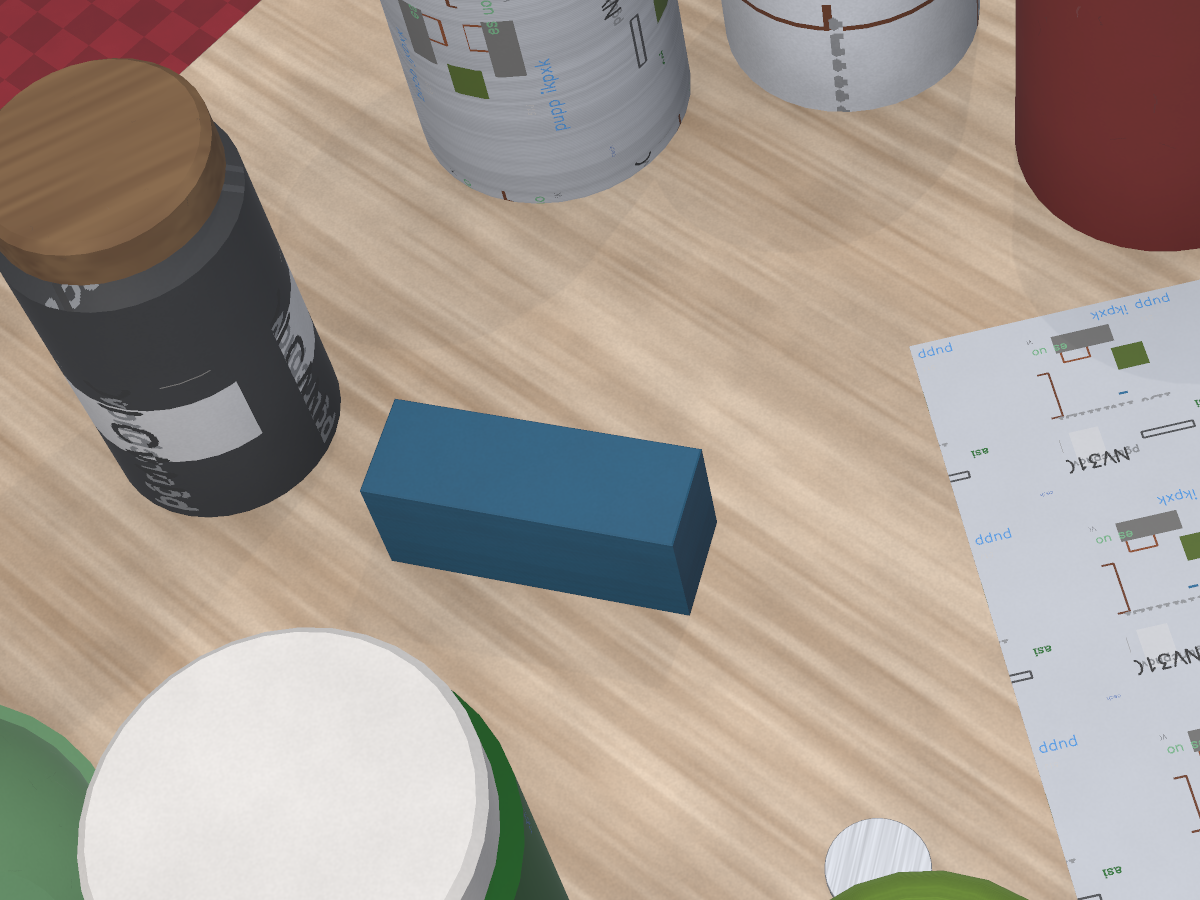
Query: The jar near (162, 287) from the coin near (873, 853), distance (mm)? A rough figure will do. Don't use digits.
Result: two hundred three millimetres
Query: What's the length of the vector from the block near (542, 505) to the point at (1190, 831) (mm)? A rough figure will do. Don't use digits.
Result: one hundred sixty-four millimetres
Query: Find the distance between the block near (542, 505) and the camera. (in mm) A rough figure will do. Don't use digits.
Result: five hundred forty-six millimetres
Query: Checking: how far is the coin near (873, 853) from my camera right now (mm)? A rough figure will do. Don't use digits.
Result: five hundred twenty-four millimetres
